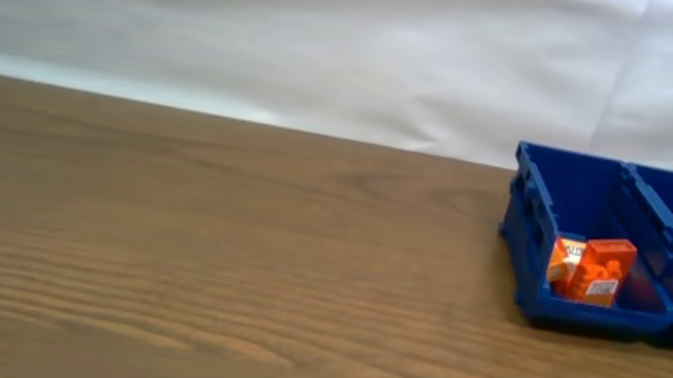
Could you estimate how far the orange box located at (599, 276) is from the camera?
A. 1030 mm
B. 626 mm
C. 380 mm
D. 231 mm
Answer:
C. 380 mm
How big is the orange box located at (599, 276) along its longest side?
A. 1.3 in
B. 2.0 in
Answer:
B. 2.0 in
